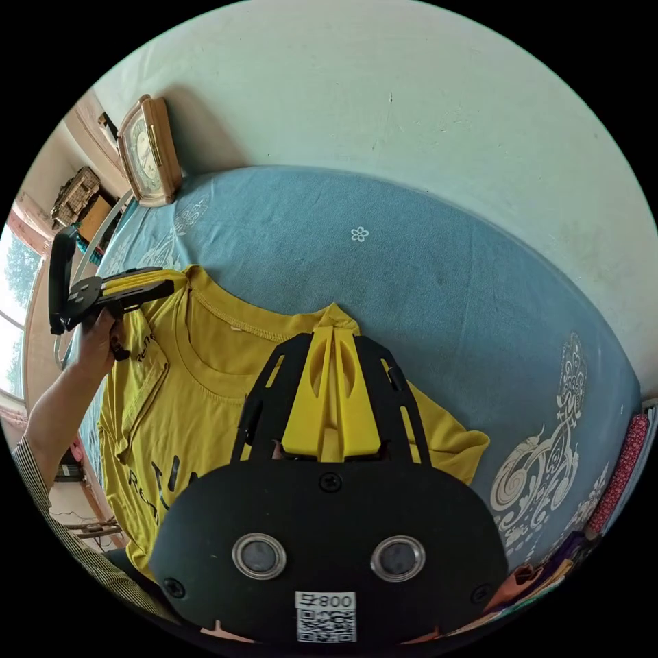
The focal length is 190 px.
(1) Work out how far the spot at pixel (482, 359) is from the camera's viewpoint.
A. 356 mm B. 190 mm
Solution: B. 190 mm
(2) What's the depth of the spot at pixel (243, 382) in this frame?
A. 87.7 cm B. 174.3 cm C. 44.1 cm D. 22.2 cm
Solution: D. 22.2 cm
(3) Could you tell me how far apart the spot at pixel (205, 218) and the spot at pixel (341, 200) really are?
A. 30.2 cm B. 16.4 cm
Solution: A. 30.2 cm
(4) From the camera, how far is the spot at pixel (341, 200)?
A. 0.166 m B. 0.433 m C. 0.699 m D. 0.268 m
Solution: D. 0.268 m
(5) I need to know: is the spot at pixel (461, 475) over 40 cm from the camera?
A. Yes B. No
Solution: B. No
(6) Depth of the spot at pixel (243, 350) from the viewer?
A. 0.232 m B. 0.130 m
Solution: A. 0.232 m
